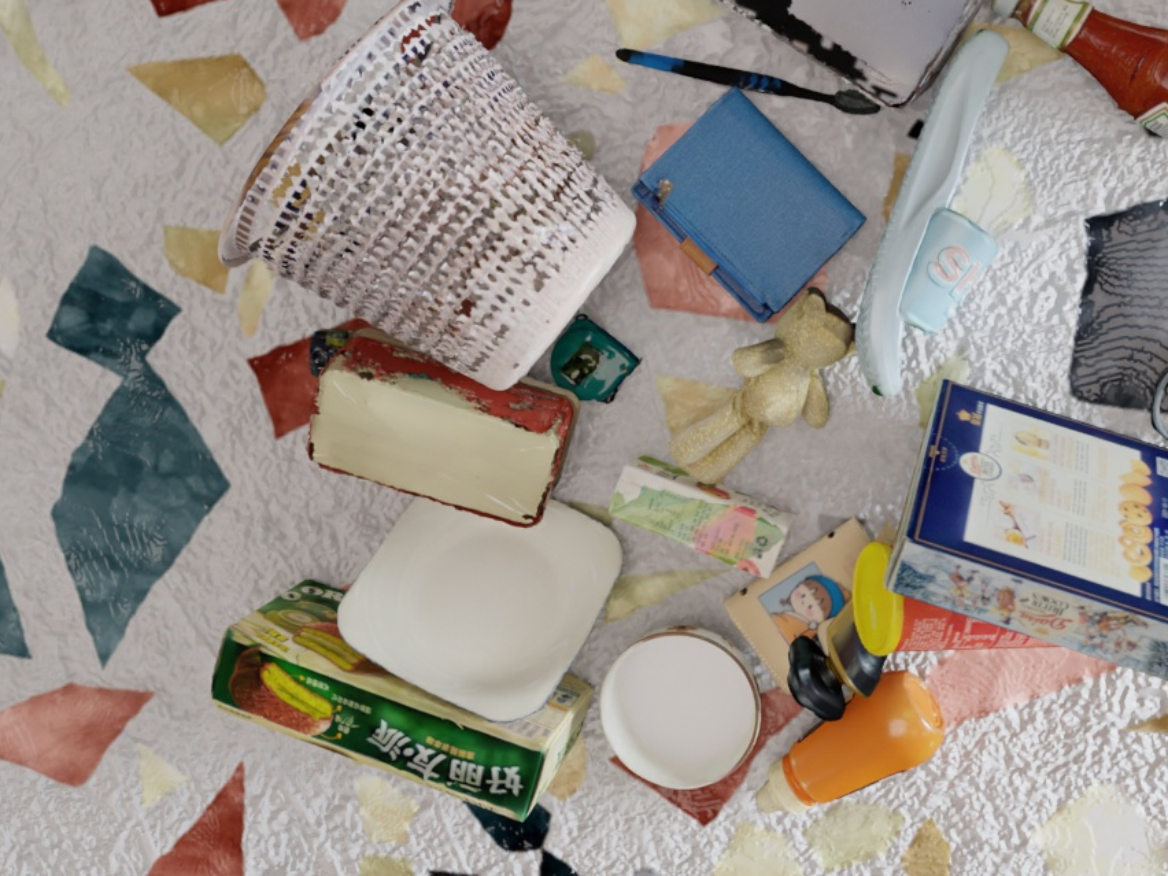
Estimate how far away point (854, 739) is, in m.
0.857
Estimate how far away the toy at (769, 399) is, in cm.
86.3
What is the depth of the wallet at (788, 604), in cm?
89.7
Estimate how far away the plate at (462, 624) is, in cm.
88.9
